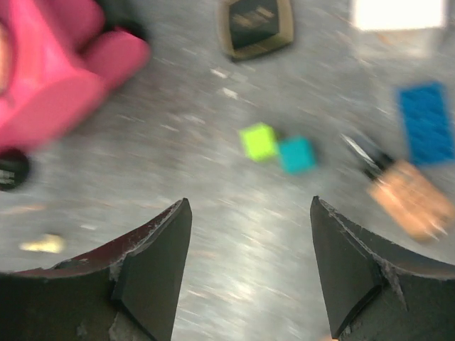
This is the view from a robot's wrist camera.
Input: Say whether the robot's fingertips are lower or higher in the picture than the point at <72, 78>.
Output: The robot's fingertips are lower in the picture.
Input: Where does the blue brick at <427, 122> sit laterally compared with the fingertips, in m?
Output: 0.135m right, approximately.
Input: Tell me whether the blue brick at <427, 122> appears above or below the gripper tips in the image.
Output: In the image, the blue brick at <427, 122> is above the gripper tips.
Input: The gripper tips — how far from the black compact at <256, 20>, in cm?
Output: 20.3cm away.
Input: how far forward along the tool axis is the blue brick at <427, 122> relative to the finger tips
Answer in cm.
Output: About 9.6cm, forward only.
